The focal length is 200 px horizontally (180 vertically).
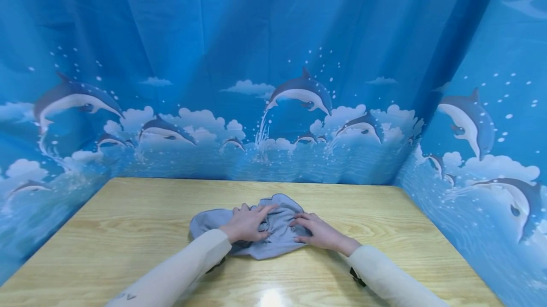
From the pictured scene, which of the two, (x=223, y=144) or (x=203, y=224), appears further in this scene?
(x=223, y=144)

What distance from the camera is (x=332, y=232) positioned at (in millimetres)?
450

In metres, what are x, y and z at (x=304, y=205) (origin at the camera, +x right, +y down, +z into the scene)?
(0.096, 0.179, 0.634)

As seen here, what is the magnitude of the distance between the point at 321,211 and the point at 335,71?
1.432 feet

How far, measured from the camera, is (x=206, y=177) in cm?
69.7

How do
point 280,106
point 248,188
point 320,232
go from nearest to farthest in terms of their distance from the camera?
point 320,232
point 280,106
point 248,188

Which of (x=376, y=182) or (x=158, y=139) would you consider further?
(x=376, y=182)

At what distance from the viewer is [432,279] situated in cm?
46.1

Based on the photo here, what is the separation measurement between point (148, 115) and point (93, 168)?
229 mm

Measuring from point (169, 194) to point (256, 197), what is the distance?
263 millimetres

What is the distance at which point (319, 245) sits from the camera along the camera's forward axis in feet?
1.485

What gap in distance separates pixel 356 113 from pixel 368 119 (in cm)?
5.8

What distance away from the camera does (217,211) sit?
1.728ft

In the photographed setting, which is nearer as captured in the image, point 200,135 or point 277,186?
point 200,135

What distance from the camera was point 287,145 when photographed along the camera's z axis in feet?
2.031

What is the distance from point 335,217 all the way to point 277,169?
239 mm

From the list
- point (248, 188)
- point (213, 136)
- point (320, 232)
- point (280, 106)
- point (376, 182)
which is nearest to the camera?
point (320, 232)

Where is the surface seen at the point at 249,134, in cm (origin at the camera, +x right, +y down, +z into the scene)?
(-7.3, -6.3, 60.4)

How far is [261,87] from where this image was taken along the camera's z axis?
518 millimetres

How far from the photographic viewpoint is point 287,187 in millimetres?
698

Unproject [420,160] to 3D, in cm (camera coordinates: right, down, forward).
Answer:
(45.0, 2.2, 62.2)

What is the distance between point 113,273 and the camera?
0.408 m

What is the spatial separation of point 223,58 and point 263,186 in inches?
17.21
